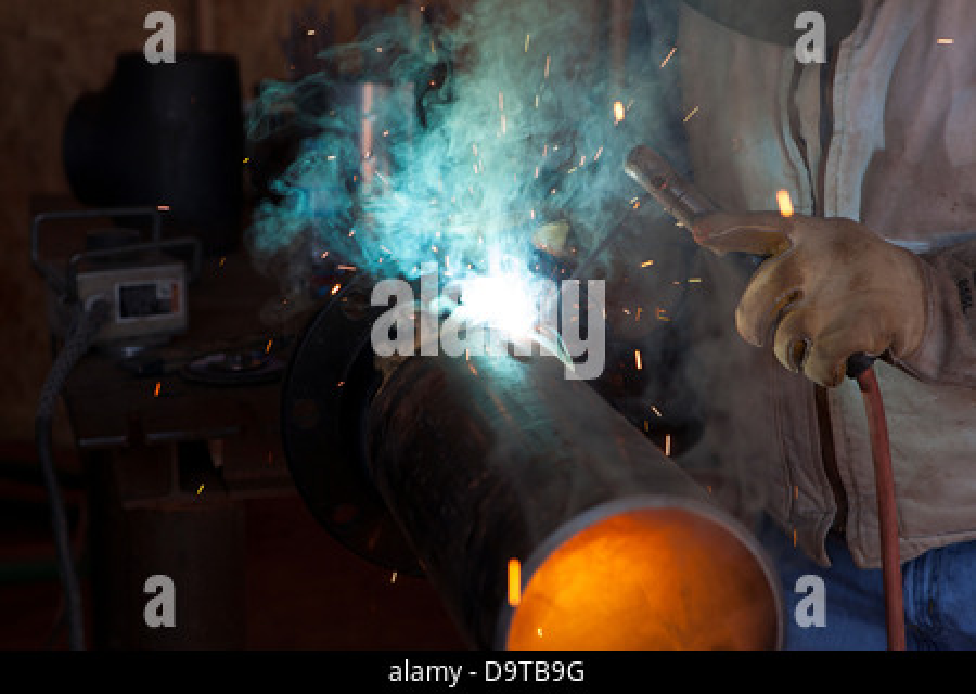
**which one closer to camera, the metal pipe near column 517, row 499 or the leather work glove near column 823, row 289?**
The nearer one is the metal pipe.

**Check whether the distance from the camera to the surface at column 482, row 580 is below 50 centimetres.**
no

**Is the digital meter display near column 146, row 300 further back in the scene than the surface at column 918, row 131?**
yes

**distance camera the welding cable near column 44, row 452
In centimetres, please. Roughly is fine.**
I'd say 184 centimetres.

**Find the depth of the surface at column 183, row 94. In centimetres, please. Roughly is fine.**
That's 262 centimetres.

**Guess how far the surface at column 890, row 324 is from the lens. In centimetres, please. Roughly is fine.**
Looks like 131 centimetres.

